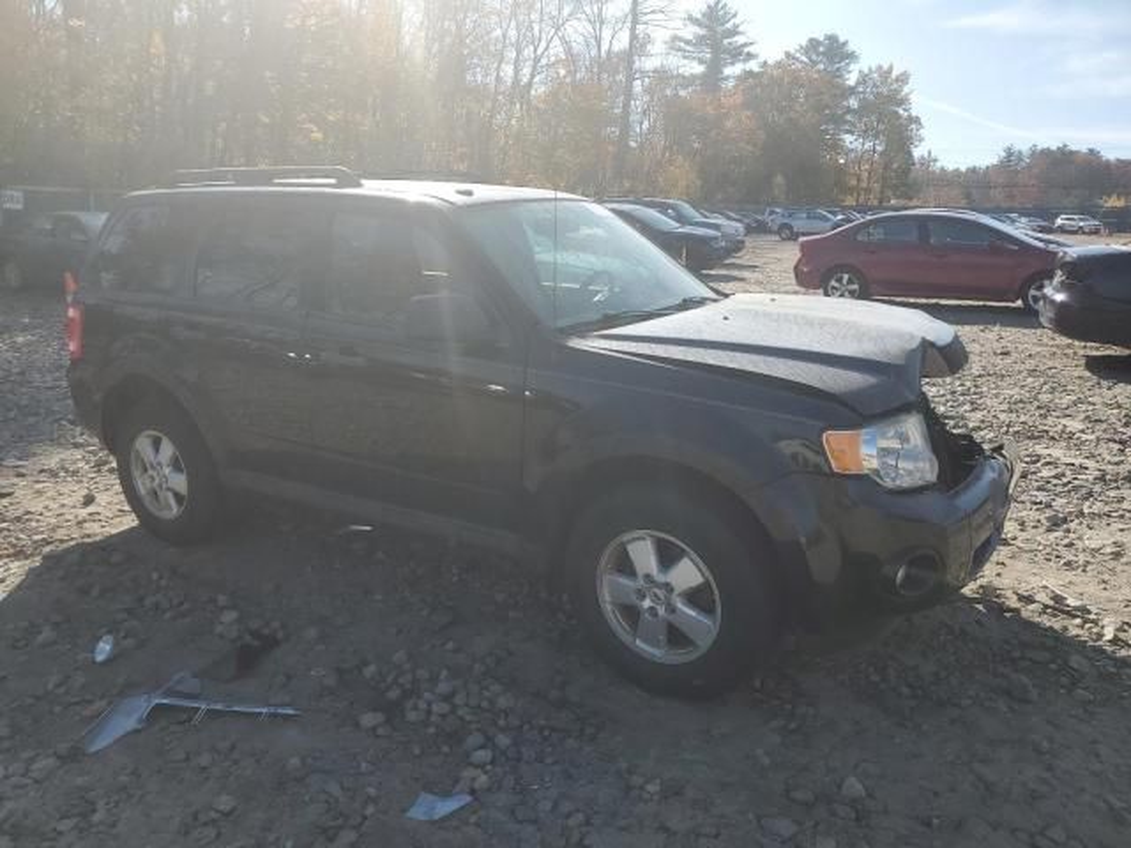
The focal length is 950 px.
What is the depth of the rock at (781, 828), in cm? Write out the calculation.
Opposite edges: (761, 829), (799, 829)
Actual size ≈ 11.5 cm
Apparent size = 799 - 761 = 38 px
Distance from the camera = focal length * actual size / apparent size = 950 * 11.5 / 38 = 287.5 cm
